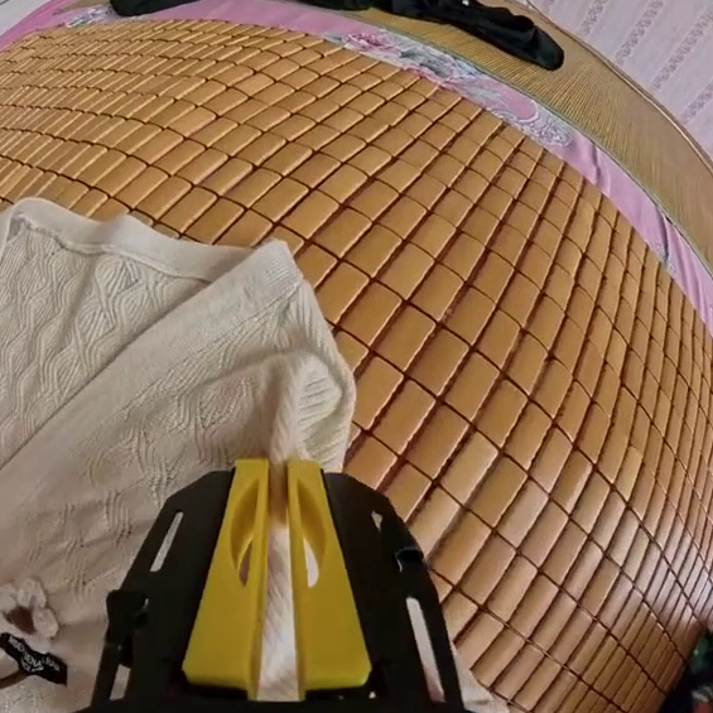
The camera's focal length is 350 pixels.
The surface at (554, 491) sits 0.166m from the camera.
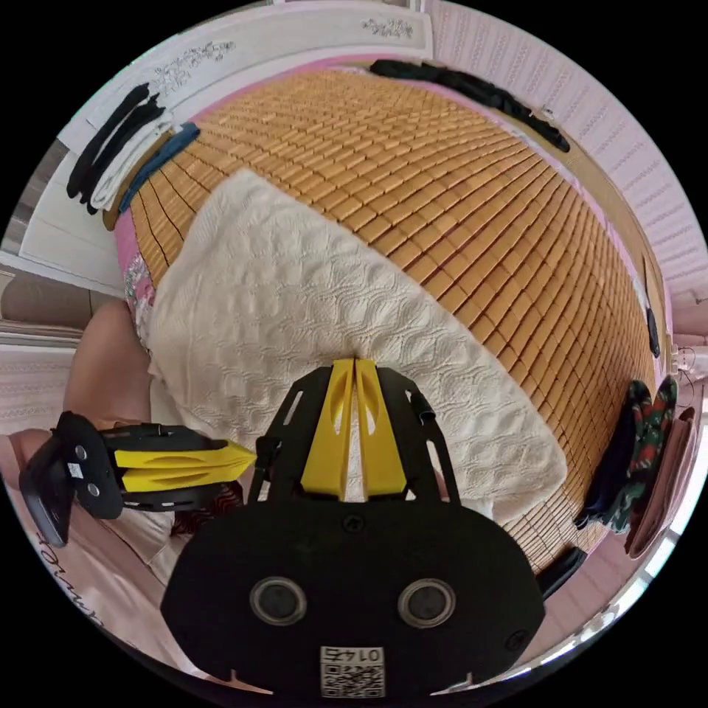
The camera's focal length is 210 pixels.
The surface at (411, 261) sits 0.189m from the camera.
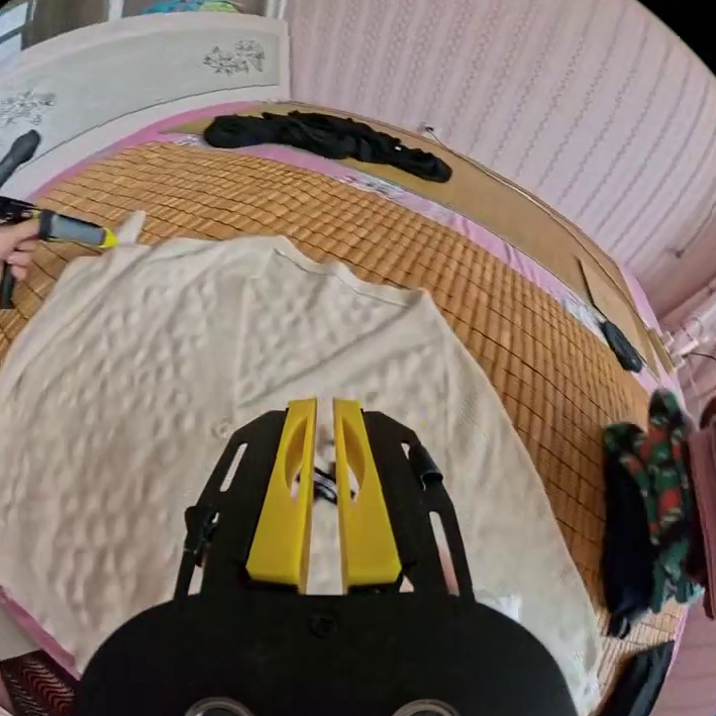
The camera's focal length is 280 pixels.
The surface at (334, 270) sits 0.332m from the camera.
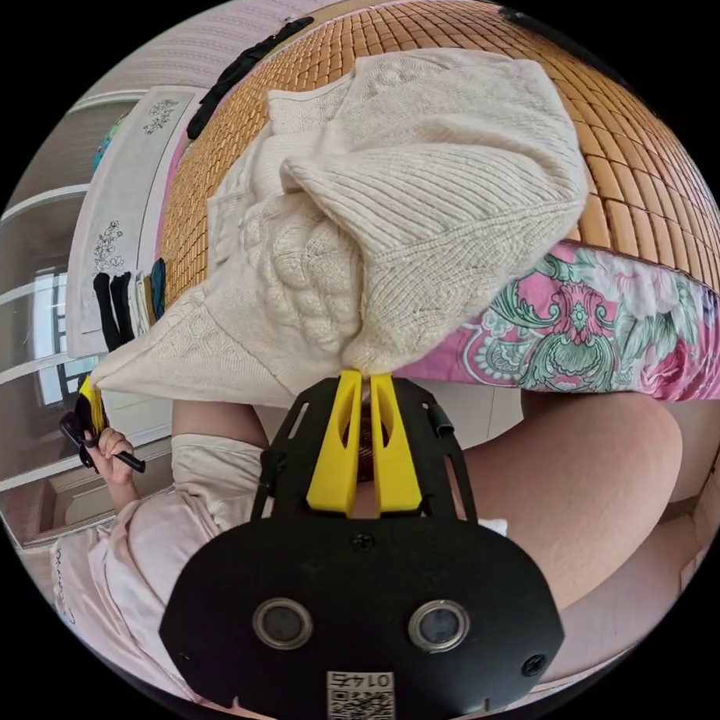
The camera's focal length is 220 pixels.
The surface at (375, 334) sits 0.100m from the camera.
